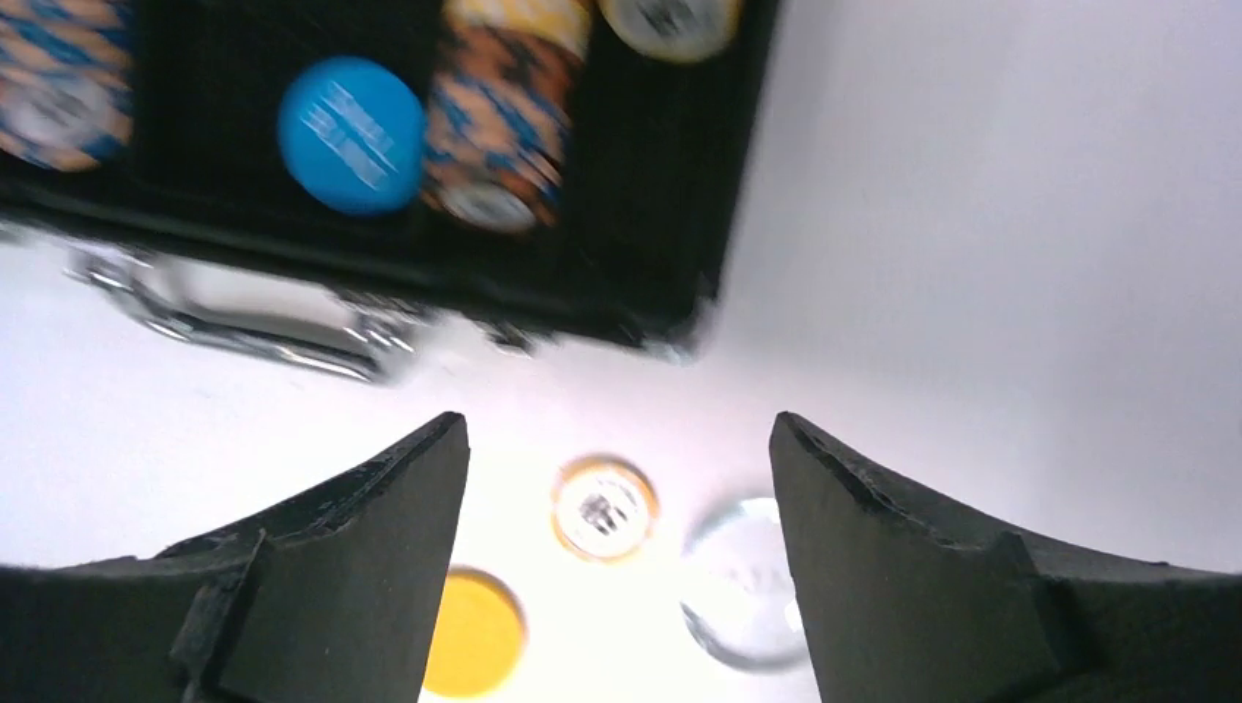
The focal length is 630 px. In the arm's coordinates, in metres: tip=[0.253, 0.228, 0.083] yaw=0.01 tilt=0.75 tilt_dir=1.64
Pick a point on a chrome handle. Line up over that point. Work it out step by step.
Chrome handle: pixel (377, 336)
Going straight down, the gripper lands at: (633, 365)
Gap right in the image: about -0.079 m
Gap up in the image: about 0.014 m
Image right, in the arm's axes = (cos(yaw), sin(yaw)) = (cos(0.01), sin(0.01)) = (1.000, 0.010)
Image up, in the arm's axes = (-sin(yaw), cos(yaw)) = (-0.010, 1.000)
Move = gap right * image right + gap up * image up = -0.079 * (1.000, 0.010) + 0.014 * (-0.010, 1.000) = (-0.079, 0.013) m
New position = tip + move = (0.253, 0.228) + (-0.079, 0.013) = (0.174, 0.241) m
Length of the move = sqrt((-0.079)^2 + 0.013^2) = 0.080 m
Lined up before the move (within 0.02 m)? 0.080 >= 0.02, so no
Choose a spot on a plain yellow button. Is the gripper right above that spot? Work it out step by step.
Plain yellow button: pixel (481, 629)
Going straight down, the gripper lands at: (633, 365)
Gap right in the image: about -0.057 m
Gap up in the image: about -0.101 m
Image right, in the arm's axes = (cos(yaw), sin(yaw)) = (cos(0.01), sin(0.01)) = (1.000, 0.010)
Image up, in the arm's axes = (-sin(yaw), cos(yaw)) = (-0.010, 1.000)
Move = gap right * image right + gap up * image up = -0.057 * (1.000, 0.010) + (-0.101) * (-0.010, 1.000) = (-0.056, -0.102) m
New position = tip + move = (0.253, 0.228) + (-0.056, -0.102) = (0.197, 0.126) m
Length of the move = sqrt((-0.056)^2 + (-0.102)^2) = 0.116 m
Lined up (within 0.02 m)? 0.116 >= 0.02, so no
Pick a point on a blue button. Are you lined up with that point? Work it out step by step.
Blue button: pixel (350, 125)
Going straight down, the gripper lands at: (633, 365)
Gap right in the image: about -0.093 m
Gap up in the image: about 0.082 m
Image right, in the arm's axes = (cos(yaw), sin(yaw)) = (cos(0.01), sin(0.01)) = (1.000, 0.010)
Image up, in the arm's axes = (-sin(yaw), cos(yaw)) = (-0.010, 1.000)
Move = gap right * image right + gap up * image up = -0.093 * (1.000, 0.010) + 0.082 * (-0.010, 1.000) = (-0.094, 0.081) m
New position = tip + move = (0.253, 0.228) + (-0.094, 0.081) = (0.159, 0.309) m
Length of the move = sqrt((-0.094)^2 + 0.081^2) = 0.124 m
Lined up (within 0.02 m)? 0.124 >= 0.02, so no
